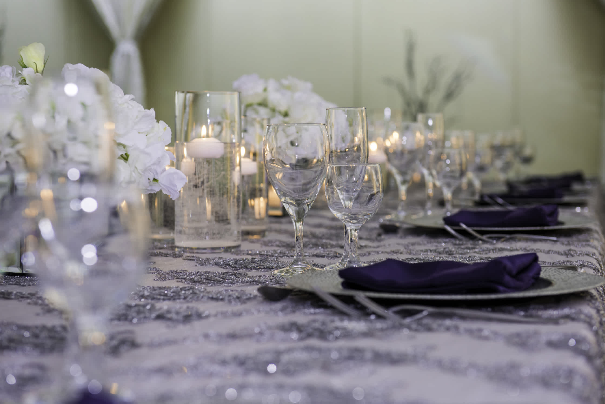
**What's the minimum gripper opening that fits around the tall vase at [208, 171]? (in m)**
About 0.086 m.

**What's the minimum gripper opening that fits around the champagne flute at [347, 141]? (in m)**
About 0.052 m.

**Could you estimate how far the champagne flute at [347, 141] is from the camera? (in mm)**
About 1387 mm.

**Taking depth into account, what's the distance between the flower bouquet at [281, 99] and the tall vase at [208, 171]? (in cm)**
About 39.8 cm.

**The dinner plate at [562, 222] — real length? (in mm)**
About 288 mm.

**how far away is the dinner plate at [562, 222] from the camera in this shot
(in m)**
About 1.495 m.

